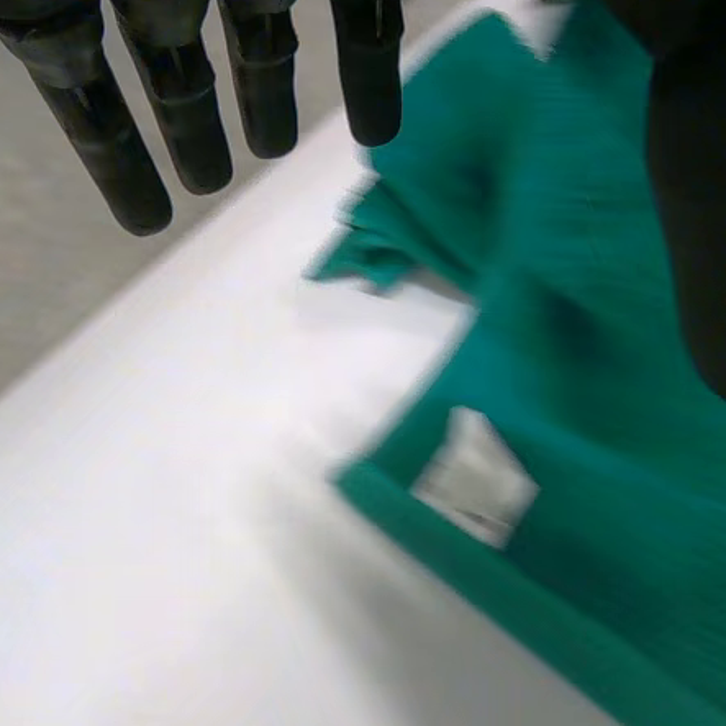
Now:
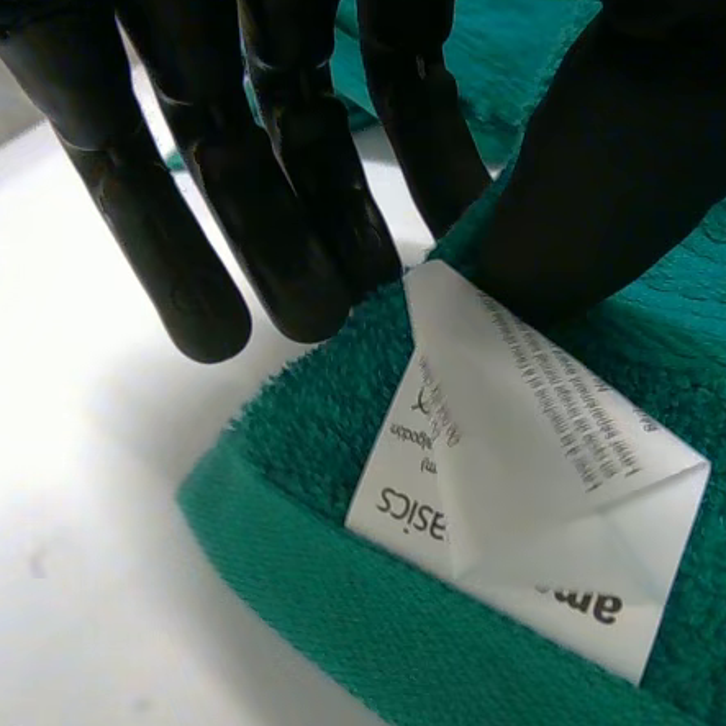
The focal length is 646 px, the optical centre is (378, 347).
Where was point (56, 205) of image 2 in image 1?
[244, 300]
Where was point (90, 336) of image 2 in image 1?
[277, 402]
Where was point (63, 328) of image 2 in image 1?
[262, 396]
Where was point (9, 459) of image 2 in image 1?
[246, 471]
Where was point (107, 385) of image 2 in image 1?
[289, 433]
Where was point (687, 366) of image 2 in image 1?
[537, 436]
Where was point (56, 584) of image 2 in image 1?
[276, 528]
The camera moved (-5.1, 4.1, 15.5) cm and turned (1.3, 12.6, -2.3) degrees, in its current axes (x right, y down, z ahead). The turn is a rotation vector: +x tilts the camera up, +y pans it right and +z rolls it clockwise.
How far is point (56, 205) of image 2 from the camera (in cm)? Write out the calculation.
In image 1: (244, 300)
Lens distortion: small
Without the rotation = (244, 300) rotated by (-1.3, -12.6, 2.3) degrees = (88, 303)
Shift in y = 303 − 205 = 98 px
Pixels from centre = 303 − 347 = -44 px
Depth = (focal length × move down − pixels from centre × move ahead) ÷ shift = (646 × 4.1 − (-44) × 15.5) ÷ 98 = (2648.6 − (-682)) ÷ 98 = 3330.6 ÷ 98 = 34.0 cm
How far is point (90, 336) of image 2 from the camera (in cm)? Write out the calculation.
In image 1: (277, 402)
Lens distortion: small
Without the rotation = (277, 402) rotated by (-1.3, -12.6, 2.3) degrees = (121, 413)
Shift in y = 413 − 336 = 77 px
Pixels from centre = 413 − 347 = 66 px
Depth = (focal length × move down − pixels from centre × move ahead) ÷ shift = (646 × 4.1 − 66 × 15.5) ÷ 77 = (2648.6 − 1023) ÷ 77 = 1625.6 ÷ 77 = 21.1 cm
